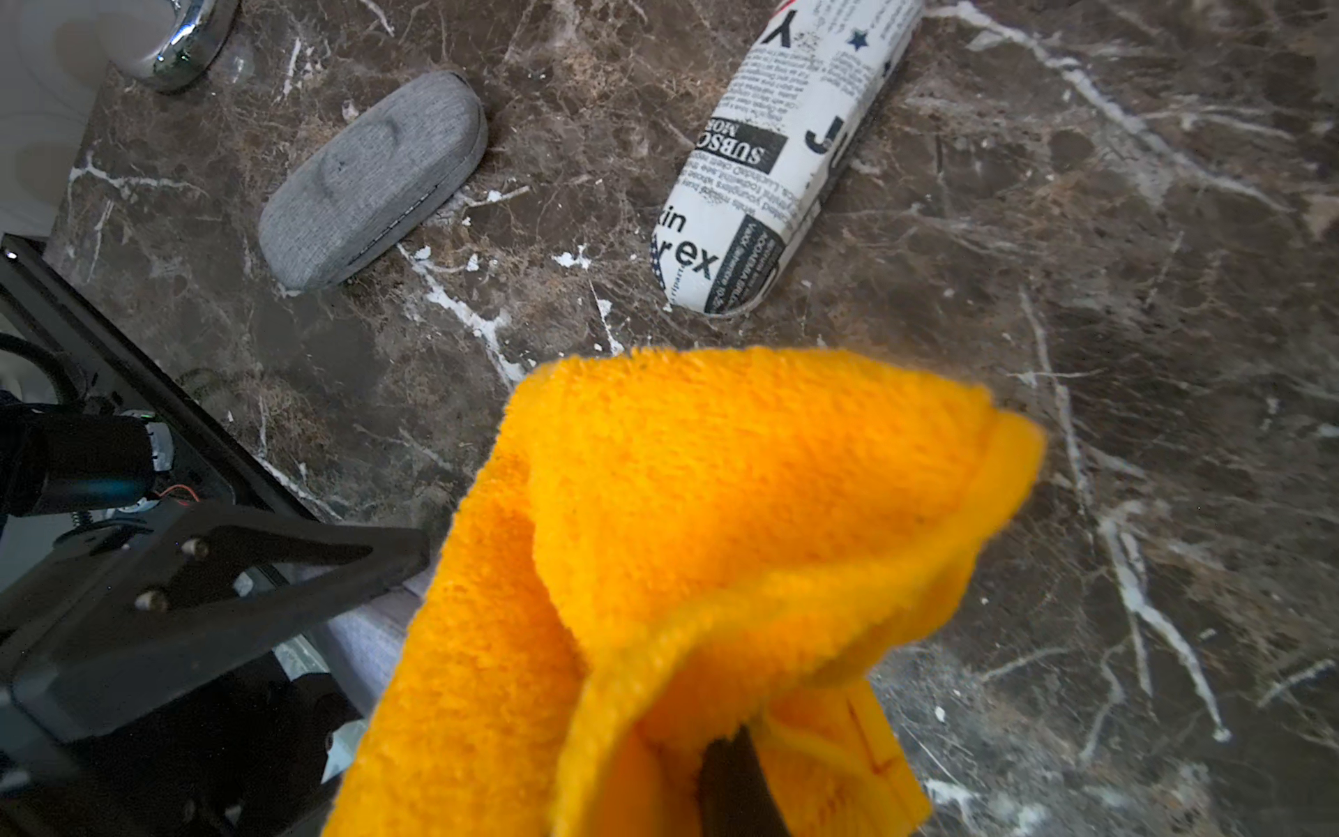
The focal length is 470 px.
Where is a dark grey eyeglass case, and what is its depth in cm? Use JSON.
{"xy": [379, 178], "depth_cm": 26.5}
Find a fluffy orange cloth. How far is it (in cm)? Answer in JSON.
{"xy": [727, 518], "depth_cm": 7.0}
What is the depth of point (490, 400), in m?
0.28
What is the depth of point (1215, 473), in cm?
17.8
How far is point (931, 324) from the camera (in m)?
0.21
